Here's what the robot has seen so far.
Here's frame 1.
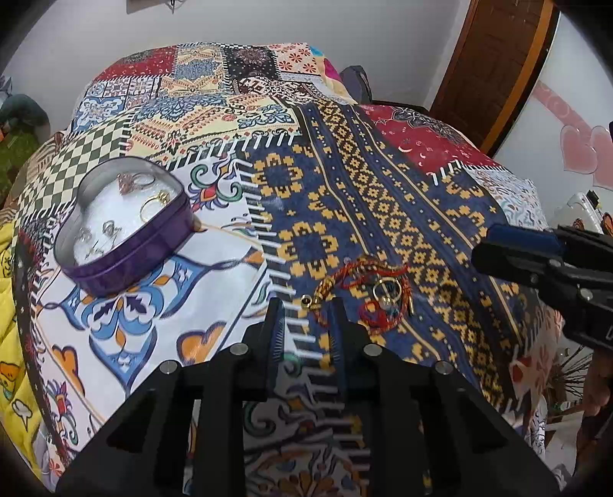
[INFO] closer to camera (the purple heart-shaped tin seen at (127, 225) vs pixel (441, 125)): The purple heart-shaped tin seen at (127, 225)
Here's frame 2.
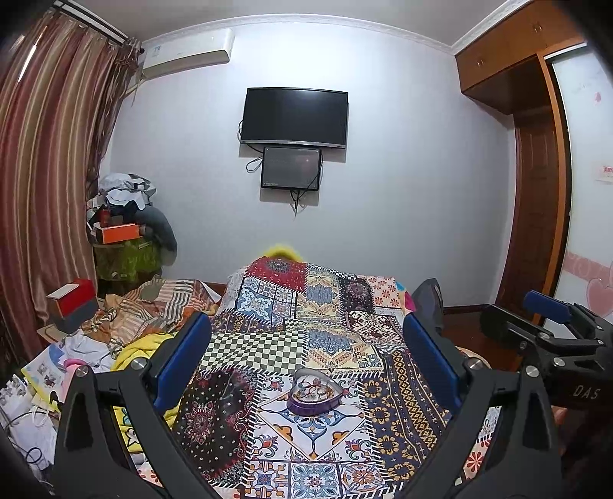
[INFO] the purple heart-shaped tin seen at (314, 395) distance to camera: 36.0cm
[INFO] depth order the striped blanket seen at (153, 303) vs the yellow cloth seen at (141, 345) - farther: The striped blanket
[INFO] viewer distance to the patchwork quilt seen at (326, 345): 51.1cm
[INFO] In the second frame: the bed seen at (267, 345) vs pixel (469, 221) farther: Pixel (469, 221)
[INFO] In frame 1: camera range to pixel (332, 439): 8.6cm
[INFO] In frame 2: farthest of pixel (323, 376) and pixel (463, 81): Pixel (463, 81)
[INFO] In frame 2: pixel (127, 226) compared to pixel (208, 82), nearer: Pixel (127, 226)
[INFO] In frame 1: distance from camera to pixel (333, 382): 10.6cm
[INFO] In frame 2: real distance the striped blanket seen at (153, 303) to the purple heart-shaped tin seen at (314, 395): 96.9cm
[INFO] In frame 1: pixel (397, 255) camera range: 16.4cm
